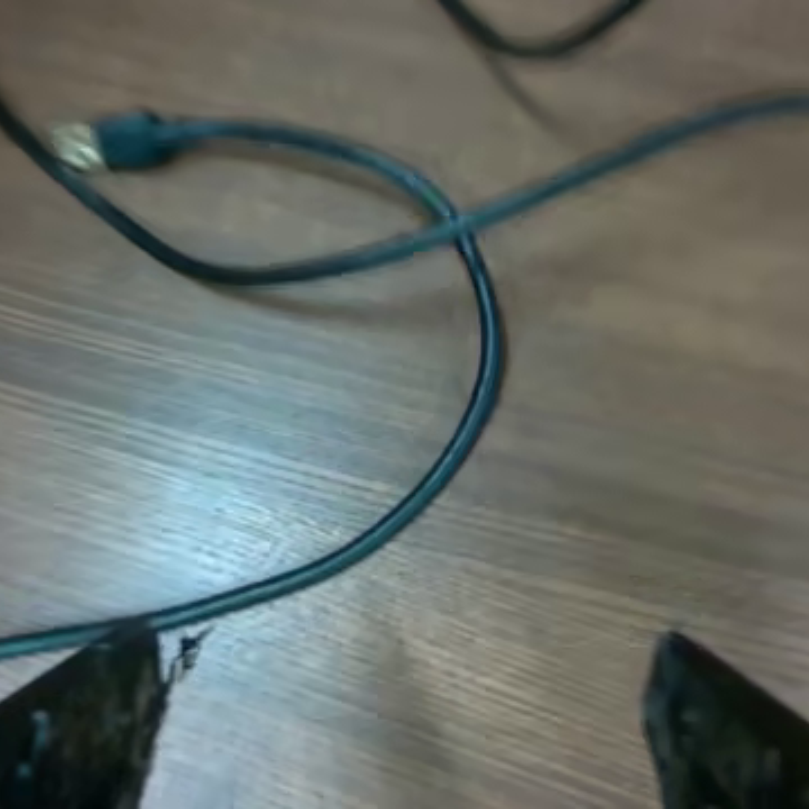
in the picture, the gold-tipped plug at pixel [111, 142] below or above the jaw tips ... above
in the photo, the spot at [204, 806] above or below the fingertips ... below
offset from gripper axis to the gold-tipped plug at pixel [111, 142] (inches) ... 3.7 to the left; 1.8 up
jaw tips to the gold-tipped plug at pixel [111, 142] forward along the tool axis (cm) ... 16.8
